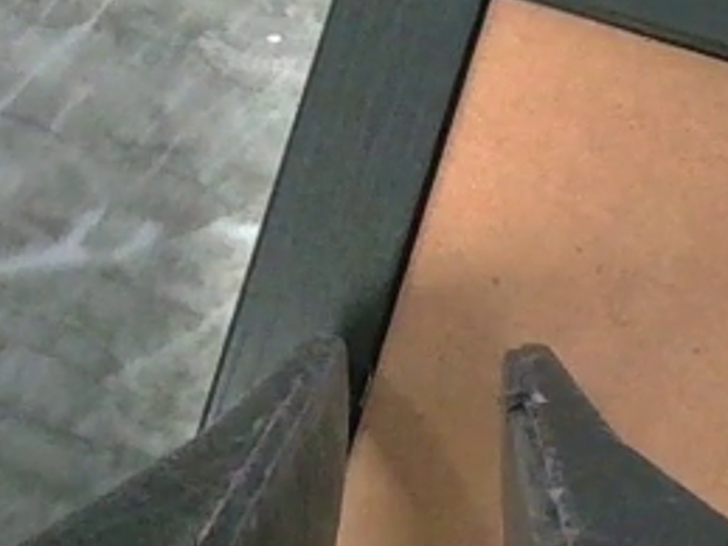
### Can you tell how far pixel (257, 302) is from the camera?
around 176 mm

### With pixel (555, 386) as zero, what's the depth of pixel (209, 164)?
around 59 mm

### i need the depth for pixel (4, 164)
around 186 mm

